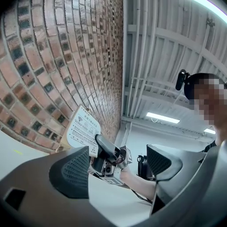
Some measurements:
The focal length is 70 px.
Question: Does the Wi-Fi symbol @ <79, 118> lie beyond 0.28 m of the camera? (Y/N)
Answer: N

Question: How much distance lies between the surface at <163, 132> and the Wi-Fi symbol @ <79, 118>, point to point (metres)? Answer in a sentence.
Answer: The distance separating the surface at <163, 132> and the Wi-Fi symbol @ <79, 118> is roughly 3.67 m.

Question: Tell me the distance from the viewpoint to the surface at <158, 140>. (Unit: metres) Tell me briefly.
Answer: The surface at <158, 140> sits 2.72 m from the camera.

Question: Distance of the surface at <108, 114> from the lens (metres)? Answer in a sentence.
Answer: Relative to the camera, the surface at <108, 114> sits at a depth of 1.20 m.

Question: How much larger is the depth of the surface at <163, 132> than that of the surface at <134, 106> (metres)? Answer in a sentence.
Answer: The camera's distance to the surface at <163, 132> is greater than its distance to the surface at <134, 106> by 0.43 m.

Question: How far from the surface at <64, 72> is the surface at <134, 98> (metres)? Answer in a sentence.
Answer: A string stretched from the surface at <134, 98> to the surface at <64, 72> would measure 1.87 m.

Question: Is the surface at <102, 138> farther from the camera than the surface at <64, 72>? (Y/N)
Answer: N

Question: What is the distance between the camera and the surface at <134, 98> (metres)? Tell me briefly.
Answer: The depth at the surface at <134, 98> is 1.91 m.

